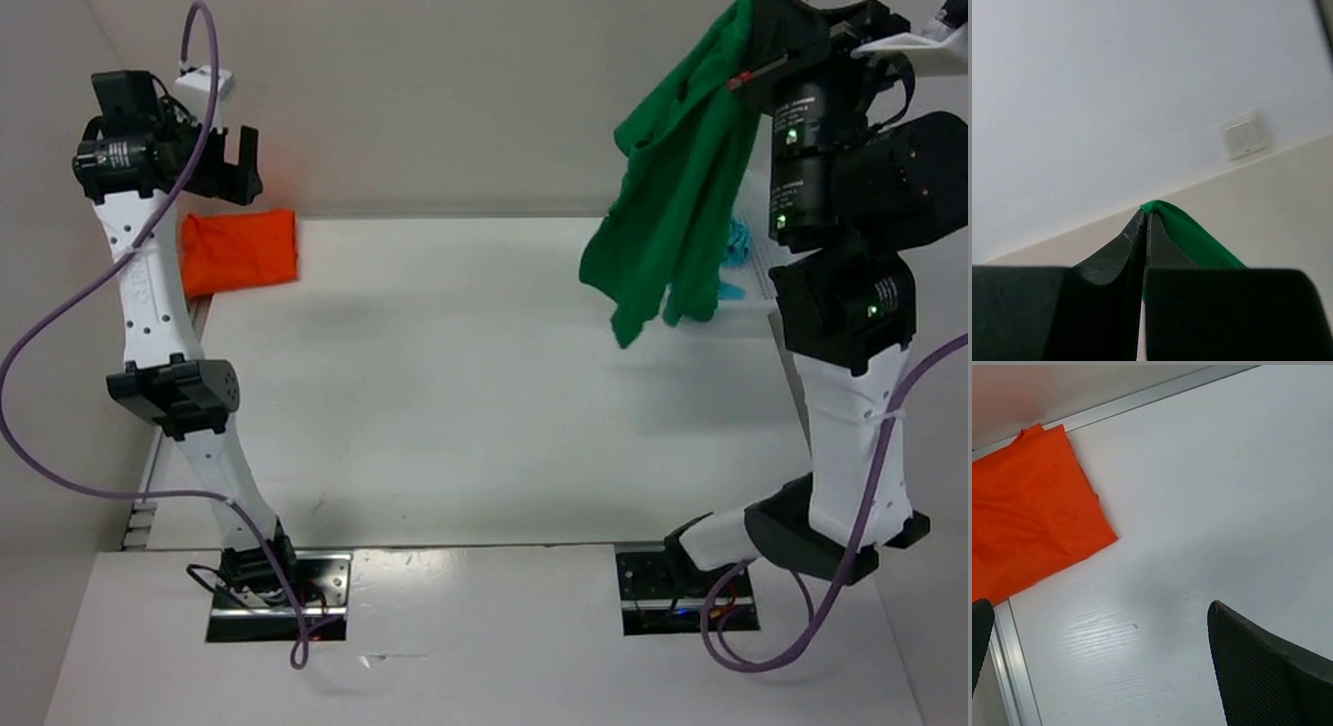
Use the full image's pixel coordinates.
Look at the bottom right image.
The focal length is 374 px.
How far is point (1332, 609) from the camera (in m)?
0.457
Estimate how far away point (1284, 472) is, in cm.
47.9
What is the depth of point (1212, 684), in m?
0.467
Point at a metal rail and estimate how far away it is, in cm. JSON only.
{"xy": [1022, 703], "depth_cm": 49.7}
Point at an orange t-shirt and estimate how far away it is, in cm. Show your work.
Pixel: (1013, 518)
Endpoints: (979, 459), (1041, 579)
Size in the image = √((1041 - 979)² + (579 - 459)²) = 135 px
Physical size ≈ 17.9 cm
Distance from the camera = focal length × physical size / size in the image = 374 × 17.9 / 135 = 49.6 cm
